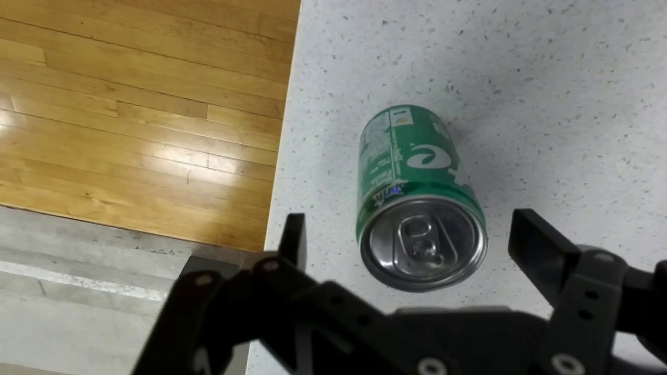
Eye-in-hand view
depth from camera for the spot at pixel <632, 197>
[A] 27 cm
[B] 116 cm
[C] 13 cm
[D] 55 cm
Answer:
[A] 27 cm
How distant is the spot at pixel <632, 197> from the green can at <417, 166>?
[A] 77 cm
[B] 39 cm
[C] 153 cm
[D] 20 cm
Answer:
[D] 20 cm
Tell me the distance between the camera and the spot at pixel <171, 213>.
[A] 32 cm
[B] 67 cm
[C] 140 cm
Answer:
[C] 140 cm
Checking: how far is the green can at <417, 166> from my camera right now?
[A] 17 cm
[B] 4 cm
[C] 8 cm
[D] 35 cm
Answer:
[A] 17 cm
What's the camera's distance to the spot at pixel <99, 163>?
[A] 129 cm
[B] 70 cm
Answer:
[A] 129 cm
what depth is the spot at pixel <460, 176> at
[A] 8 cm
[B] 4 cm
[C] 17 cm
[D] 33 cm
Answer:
[C] 17 cm
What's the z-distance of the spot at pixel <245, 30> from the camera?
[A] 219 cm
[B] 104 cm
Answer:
[B] 104 cm
